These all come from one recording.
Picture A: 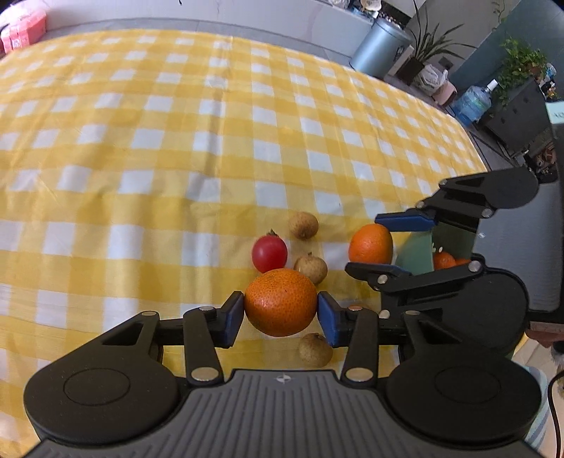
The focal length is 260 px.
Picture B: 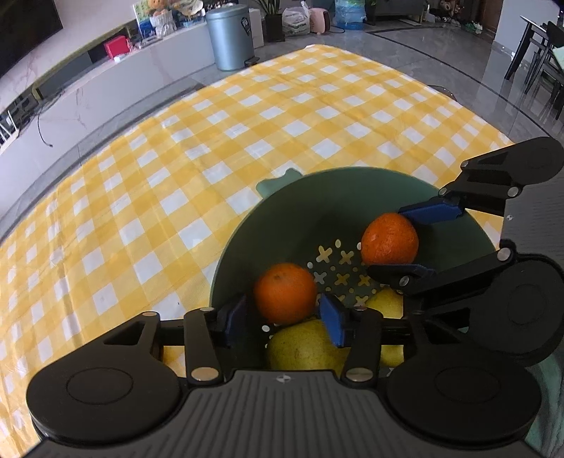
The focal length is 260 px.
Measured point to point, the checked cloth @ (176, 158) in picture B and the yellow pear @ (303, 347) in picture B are 0.292 m apart.
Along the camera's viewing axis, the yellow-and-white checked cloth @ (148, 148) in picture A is 0.217 m out.
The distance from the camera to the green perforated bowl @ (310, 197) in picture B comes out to 0.192 m.
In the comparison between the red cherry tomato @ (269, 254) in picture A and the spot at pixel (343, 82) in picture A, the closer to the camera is the red cherry tomato @ (269, 254) in picture A.
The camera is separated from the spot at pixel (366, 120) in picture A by 0.369 m.
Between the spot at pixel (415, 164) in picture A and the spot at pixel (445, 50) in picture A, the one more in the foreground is the spot at pixel (415, 164) in picture A.
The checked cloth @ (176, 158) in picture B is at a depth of 0.325 m.
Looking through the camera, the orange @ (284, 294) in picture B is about 0.140 m away.
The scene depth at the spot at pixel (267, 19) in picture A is 1.156 m.
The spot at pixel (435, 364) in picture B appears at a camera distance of 0.057 m.
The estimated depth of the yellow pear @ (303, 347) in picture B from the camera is 0.144 m.
